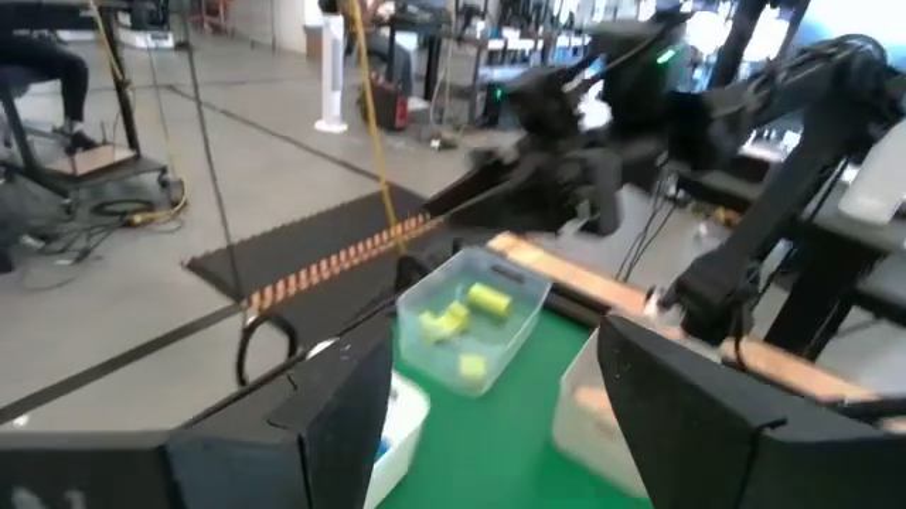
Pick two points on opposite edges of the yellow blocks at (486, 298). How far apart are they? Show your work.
Actual size ≈ 6.0 cm
Edge pixels: (469, 291), (508, 308)
Size in pixels = √((508 − 469)² + (308 − 291)²) = 43 px
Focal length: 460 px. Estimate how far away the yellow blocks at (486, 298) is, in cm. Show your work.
Distance from the camera = focal length × actual size ÷ size in pixels = 460 × 6.0 ÷ 43 = 64.2 cm
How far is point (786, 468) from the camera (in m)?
0.053
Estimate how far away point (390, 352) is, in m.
0.095
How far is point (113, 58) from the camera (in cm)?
224.8
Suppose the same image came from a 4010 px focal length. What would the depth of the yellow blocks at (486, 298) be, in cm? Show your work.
Distance from the camera = focal length × actual size ÷ size in pixels = 4010 × 6.0 ÷ 43 = 559.5 cm
